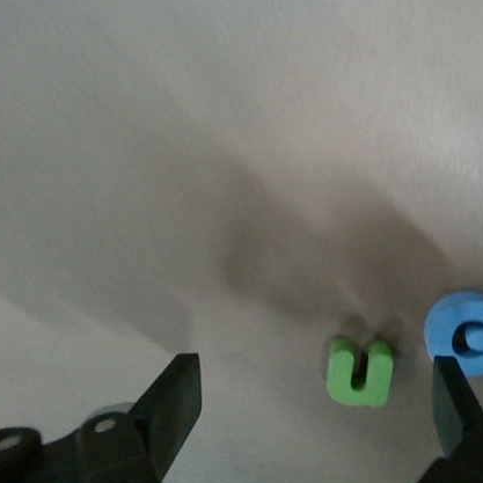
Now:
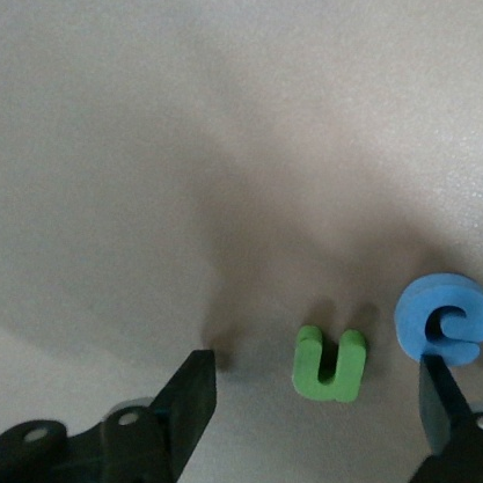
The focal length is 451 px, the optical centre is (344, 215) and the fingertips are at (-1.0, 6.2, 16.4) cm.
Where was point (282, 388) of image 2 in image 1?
[318, 394]
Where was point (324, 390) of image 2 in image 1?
[357, 397]
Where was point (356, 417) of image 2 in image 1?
[385, 421]
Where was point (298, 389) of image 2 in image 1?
[333, 396]
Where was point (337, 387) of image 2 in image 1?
[368, 393]
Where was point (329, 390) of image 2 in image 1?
[361, 397]
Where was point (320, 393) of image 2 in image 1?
[352, 399]
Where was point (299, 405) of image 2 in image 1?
[334, 410]
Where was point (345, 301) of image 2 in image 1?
[372, 314]
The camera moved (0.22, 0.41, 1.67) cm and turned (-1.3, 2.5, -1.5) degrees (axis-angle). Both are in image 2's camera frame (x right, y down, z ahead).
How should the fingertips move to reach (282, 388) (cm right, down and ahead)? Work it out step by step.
Match in image 1: (318, 394)
Lens distortion: small
Corrected for the turn = (318, 394) rotated by (1.3, -2.5, 1.5) degrees = (294, 382)
Shift in x = 294 - 282 = 12 px
Pixels from centre = 294 - 344 = -50 px
Depth = (focal length × move right - pixels from centre × move ahead) / shift = (451 × 0.22 - (-50) × 1.67) / 12 = (99.22 - (-83.5)) / 12 = 182.72 / 12 = 15.2 cm
Right of the camera = (x - centre x) × depth / focal length = (282 - 344) × 15.2 / 451 = -2.1 cm
Down from the camera = (y - centre y) × depth / focal length = (388 - 215) × 15.2 / 451 = 5.8 cm
From the fingertips = (right, down, depth) - fingertips = (-2.1, 5.8, 15.2) - (-1.0, 6.2, 16.4) = (-1.1, -0.4, -1.2) cm
Between the fingers? yes
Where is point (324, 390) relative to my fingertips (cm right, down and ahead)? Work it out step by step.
Match in image 1: (357, 397)
Lens distortion: small
Corrected for the turn = (357, 397) rotated by (1.3, -2.5, 1.5) degrees = (333, 385)
Shift in x = 333 - 324 = 9 px, too small to triangulate
Estimated depth ≈ 14.5 cm
Right of the camera = (x - centre x) × depth / focal length = (324 - 344) × 14.5 / 451 = -0.6 cm
Down from the camera = (y - centre y) × depth / focal length = (390 - 215) × 14.5 / 451 = 5.6 cm
From the fingertips = (right, down, depth) - fingertips = (-0.6, 5.6, 14.5) - (-1.0, 6.2, 16.4) = (0.4, -0.6, -1.9) cm
Between the fingers? yes
